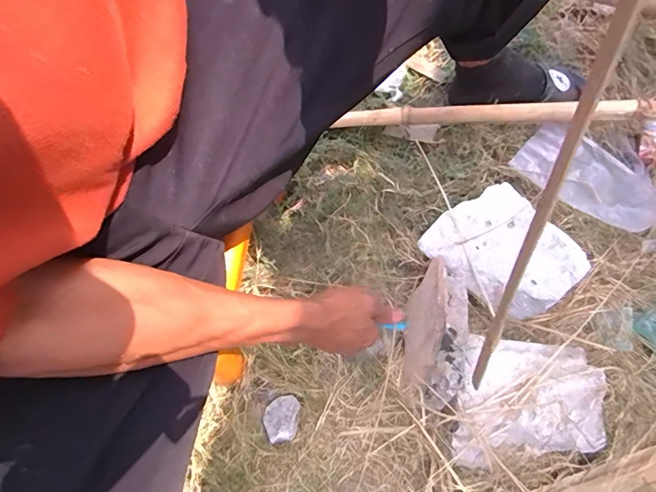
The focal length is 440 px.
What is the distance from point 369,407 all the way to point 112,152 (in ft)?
1.587

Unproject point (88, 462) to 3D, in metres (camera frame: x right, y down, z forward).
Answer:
(-0.143, 0.130, 0.277)

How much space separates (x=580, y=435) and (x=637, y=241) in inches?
11.95

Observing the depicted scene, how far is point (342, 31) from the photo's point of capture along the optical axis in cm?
34.3

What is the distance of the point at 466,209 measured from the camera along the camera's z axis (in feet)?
1.977

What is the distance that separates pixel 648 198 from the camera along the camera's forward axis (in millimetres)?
611

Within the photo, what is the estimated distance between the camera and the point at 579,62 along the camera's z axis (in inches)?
29.23

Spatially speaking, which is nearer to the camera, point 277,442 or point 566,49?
point 277,442

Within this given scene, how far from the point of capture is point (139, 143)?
1.014 feet

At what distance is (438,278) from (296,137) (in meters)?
0.289

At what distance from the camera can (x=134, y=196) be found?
0.331 m

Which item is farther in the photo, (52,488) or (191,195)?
(191,195)

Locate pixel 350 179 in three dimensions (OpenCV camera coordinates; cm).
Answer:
(3.8, -10.8, 71.2)

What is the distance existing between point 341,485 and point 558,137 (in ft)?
1.957

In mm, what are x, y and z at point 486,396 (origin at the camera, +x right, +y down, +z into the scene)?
(199, 189, 534)

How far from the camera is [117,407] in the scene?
1.022 ft

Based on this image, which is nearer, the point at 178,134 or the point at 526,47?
the point at 178,134

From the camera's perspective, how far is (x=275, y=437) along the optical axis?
606 mm

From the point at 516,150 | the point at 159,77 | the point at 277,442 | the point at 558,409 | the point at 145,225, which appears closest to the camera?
the point at 159,77

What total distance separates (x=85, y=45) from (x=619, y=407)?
25.17 inches

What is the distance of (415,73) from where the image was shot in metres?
0.753

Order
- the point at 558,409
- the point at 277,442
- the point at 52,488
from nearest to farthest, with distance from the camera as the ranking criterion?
the point at 52,488, the point at 558,409, the point at 277,442

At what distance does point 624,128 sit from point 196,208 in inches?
27.00
